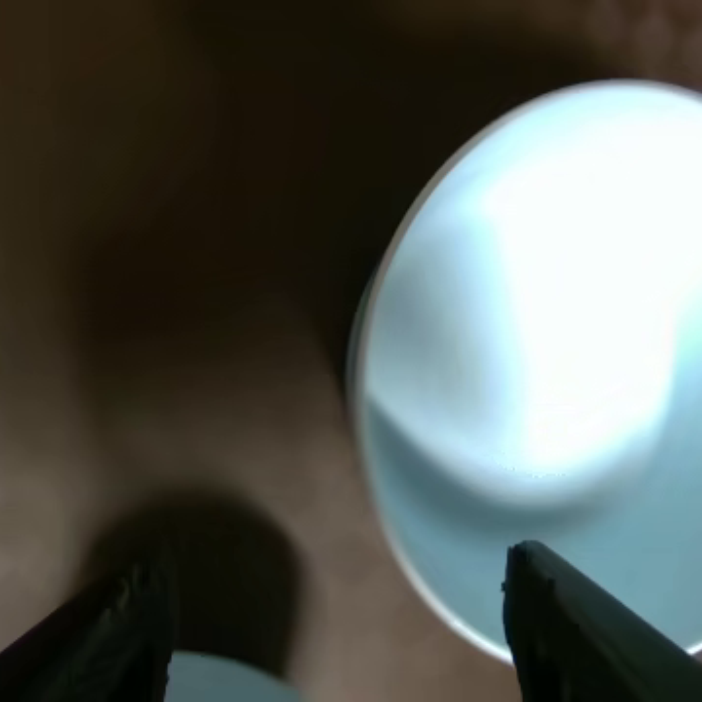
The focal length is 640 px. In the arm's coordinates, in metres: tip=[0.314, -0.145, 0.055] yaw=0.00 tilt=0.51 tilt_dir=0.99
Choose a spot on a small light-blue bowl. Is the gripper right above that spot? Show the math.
Small light-blue bowl: pixel (605, 371)
Going straight down, the gripper lands at: (254, 481)
Error right in the picture ≈ 0.099 m
Error up in the picture ≈ 0.026 m
Picture right, in the arm's axes = (cos(yaw), sin(yaw)) = (cos(0.00), sin(0.00)) = (1.000, 0.000)
Picture up, in the arm's axes = (-sin(yaw), cos(yaw)) = (0.000, 1.000)
Move = error right × picture right + error up × picture up = 0.099 × (1.000, 0.000) + 0.026 × (0.000, 1.000) = (0.099, 0.026) m
New position = tip + move = (0.314, -0.145) + (0.099, 0.026) = (0.413, -0.119) m
Length of the move = √(0.099² + 0.026²) = 0.102 m
Lined up (within 0.02 m)? 0.102 ≥ 0.02, so no
